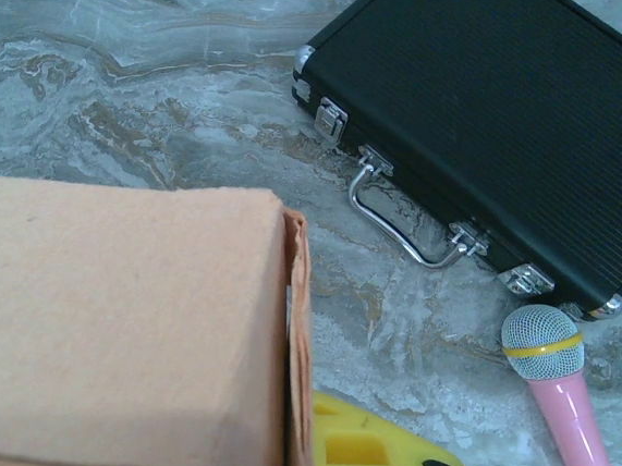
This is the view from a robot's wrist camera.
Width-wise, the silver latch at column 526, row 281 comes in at 0.030 m.
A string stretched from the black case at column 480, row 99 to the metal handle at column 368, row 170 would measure 0.097 m.
